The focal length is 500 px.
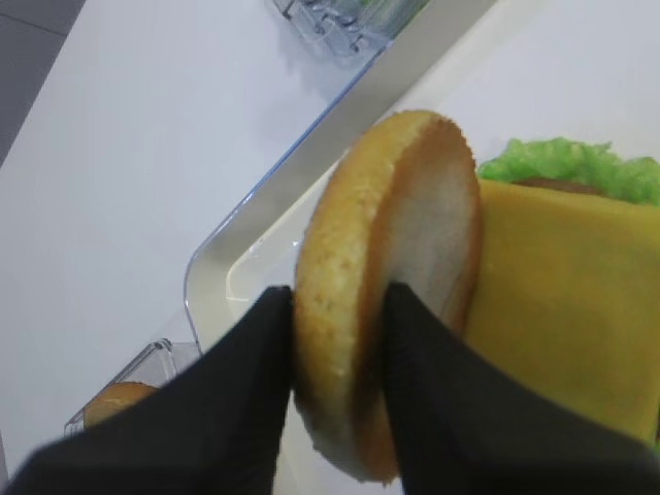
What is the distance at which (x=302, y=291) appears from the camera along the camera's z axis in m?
0.107

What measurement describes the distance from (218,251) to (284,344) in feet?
0.705

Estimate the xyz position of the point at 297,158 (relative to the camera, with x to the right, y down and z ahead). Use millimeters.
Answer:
(-18, -35, 265)

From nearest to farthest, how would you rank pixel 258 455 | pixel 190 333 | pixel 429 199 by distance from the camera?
pixel 258 455, pixel 429 199, pixel 190 333

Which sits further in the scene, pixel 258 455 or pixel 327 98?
pixel 327 98

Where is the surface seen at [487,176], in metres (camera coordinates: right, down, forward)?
(0.060, -0.018, 0.196)

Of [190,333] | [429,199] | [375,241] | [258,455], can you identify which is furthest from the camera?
[190,333]

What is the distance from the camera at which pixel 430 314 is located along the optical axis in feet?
0.331

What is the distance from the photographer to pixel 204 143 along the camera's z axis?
35.5 centimetres

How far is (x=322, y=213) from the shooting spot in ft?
0.365

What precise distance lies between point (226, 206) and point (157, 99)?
0.124 metres

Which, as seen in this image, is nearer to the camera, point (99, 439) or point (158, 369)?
point (99, 439)

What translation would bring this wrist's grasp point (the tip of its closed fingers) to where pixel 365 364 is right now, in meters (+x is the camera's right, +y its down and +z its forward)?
(0.006, 0.002, -0.014)

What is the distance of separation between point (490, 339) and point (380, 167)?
84mm

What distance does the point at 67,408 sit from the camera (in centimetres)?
46.1

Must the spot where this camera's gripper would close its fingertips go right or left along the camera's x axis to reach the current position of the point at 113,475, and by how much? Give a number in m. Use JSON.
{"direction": "left", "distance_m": 0.022}

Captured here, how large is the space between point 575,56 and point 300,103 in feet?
0.495

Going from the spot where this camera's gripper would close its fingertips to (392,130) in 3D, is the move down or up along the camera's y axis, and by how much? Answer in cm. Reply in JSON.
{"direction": "up", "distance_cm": 5.1}

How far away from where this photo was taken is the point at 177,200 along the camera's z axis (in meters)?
0.372

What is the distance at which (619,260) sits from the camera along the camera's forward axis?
0.144m

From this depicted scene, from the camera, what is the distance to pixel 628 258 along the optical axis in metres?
0.142

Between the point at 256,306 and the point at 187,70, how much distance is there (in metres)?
0.312

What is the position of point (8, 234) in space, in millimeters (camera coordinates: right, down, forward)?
(-368, 12, 582)

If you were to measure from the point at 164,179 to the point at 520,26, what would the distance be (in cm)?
27.2

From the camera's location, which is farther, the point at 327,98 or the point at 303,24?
the point at 327,98

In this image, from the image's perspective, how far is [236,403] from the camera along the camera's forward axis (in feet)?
0.226

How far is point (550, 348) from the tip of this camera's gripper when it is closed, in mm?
74
